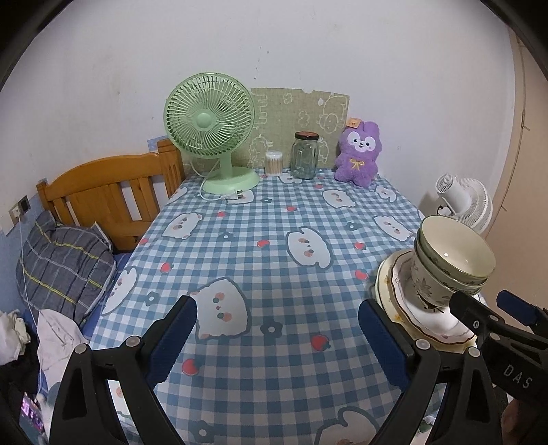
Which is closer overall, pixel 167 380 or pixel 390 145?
pixel 167 380

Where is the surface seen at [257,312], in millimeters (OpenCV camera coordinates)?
(-26, 101, 278)

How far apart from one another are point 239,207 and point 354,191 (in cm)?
33.5

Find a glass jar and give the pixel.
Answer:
(305, 156)

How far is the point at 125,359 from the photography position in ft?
0.173

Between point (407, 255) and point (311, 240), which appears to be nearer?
point (407, 255)

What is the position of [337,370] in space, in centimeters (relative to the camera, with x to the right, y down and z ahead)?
(7.4, 15.7, 21.0)

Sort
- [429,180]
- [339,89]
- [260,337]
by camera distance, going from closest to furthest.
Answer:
[260,337] → [339,89] → [429,180]

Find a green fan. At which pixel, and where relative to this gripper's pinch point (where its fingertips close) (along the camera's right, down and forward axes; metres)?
(212, 134), offset (-0.141, -0.269, 0.281)

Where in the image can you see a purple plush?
[360,152]

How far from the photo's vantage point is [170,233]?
1.330ft

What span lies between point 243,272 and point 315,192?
0.334 meters

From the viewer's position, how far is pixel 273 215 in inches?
18.45

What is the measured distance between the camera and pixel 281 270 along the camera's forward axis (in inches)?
13.41

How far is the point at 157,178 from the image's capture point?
669 mm

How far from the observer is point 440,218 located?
0.240 meters

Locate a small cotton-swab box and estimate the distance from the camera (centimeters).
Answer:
(274,164), 61.5 centimeters

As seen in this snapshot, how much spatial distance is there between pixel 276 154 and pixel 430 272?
542 mm

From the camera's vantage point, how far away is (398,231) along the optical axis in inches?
16.94

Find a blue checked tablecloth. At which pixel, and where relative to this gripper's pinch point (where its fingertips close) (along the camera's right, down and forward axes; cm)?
[260,219], offset (-3.4, -7.7, 32.3)

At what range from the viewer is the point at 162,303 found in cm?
27.7

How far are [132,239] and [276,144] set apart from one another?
0.757 metres
